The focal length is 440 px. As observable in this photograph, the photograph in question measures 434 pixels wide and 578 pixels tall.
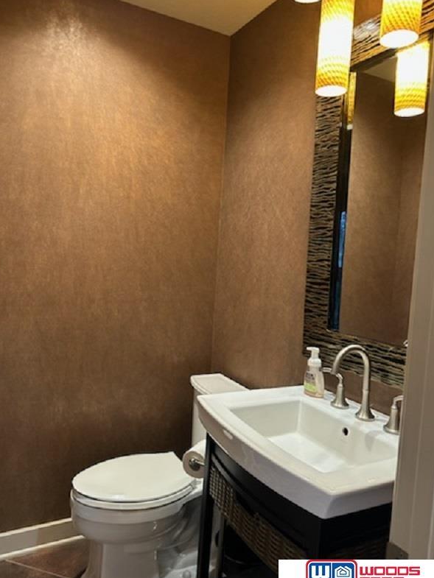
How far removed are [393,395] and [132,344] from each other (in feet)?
4.06

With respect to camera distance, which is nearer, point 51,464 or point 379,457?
point 379,457

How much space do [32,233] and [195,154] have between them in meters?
0.88

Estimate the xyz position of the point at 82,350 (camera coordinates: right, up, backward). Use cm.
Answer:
(-63, -29, -205)

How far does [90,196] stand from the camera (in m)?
2.01

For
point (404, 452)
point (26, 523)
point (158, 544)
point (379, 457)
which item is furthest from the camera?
point (26, 523)

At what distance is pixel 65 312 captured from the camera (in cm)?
200

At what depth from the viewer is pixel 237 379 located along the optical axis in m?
2.15

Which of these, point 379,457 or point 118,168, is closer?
point 379,457

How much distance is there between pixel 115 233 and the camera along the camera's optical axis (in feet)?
6.78

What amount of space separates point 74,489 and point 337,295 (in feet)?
3.96

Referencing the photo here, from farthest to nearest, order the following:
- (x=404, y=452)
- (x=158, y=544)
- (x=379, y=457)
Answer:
(x=158, y=544), (x=379, y=457), (x=404, y=452)

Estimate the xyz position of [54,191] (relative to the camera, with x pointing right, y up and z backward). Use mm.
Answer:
(-717, 431, -1940)

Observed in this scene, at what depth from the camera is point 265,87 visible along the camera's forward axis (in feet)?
6.55

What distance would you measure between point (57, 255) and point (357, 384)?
1356mm

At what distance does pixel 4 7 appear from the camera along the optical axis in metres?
1.80

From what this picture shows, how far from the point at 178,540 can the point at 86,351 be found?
91 cm

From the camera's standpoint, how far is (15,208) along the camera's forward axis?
1879 mm

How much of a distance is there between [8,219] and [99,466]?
1.11 metres

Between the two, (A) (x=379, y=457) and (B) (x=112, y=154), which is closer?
(A) (x=379, y=457)

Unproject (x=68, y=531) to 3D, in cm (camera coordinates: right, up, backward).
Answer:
(-70, -114, -207)

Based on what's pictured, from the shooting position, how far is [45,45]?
188 centimetres

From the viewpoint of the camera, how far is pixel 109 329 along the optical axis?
6.87ft
